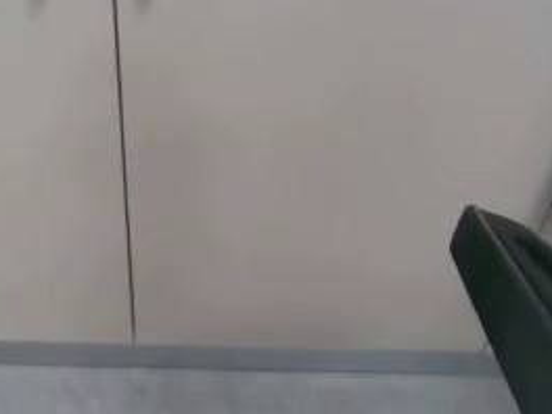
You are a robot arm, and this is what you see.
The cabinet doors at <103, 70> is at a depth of 21.8 in.
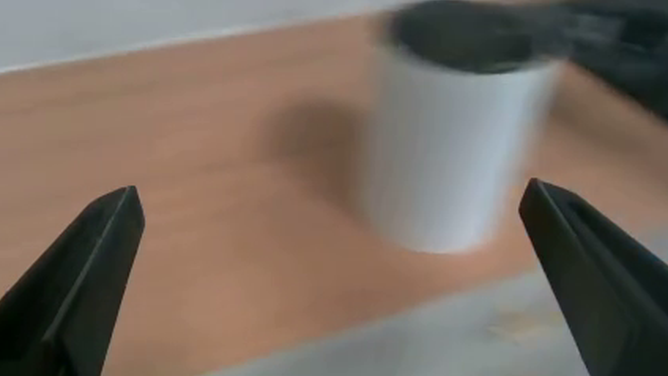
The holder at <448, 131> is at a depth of 15.4 in.
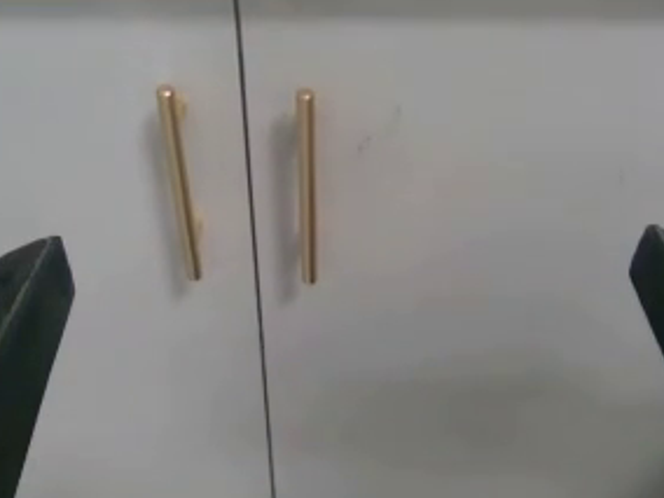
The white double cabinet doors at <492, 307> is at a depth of 22.5 in.
